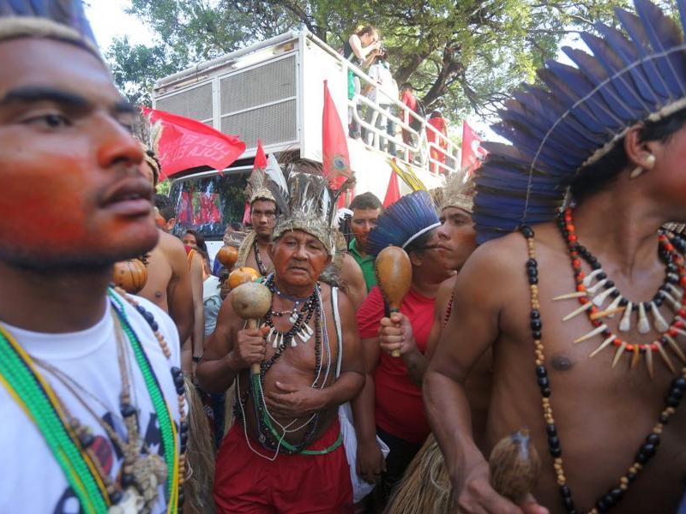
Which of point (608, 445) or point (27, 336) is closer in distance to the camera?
point (27, 336)

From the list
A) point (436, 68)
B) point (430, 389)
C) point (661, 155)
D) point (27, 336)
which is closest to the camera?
point (27, 336)

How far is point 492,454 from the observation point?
3.63ft

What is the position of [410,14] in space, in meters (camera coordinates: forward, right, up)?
(13.48, 1.92, 6.91)

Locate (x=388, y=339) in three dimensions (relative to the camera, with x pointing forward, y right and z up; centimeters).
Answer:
(237, 23, -41)

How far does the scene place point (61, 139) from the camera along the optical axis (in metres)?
0.80

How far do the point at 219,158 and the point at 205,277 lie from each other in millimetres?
2105

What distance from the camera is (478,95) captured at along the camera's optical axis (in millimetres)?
17849

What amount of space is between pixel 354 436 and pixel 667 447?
1.67 m

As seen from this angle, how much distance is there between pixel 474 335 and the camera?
1.67 m

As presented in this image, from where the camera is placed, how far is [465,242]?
9.46 ft

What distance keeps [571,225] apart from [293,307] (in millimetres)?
1513

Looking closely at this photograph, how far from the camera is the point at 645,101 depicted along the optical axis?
1.55 metres

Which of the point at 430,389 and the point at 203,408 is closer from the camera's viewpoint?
the point at 430,389

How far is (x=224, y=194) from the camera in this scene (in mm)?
9599

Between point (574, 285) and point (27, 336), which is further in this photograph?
point (574, 285)

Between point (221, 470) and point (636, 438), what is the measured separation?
1976 mm

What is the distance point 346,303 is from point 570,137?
1.50 meters

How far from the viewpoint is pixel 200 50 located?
18.6 meters

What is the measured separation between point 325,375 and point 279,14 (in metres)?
16.4

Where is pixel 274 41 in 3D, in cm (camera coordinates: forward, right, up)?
(924, -132, 420)

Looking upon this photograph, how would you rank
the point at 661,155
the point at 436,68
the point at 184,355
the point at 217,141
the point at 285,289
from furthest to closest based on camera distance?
the point at 436,68 → the point at 217,141 → the point at 184,355 → the point at 285,289 → the point at 661,155

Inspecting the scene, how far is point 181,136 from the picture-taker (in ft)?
22.9
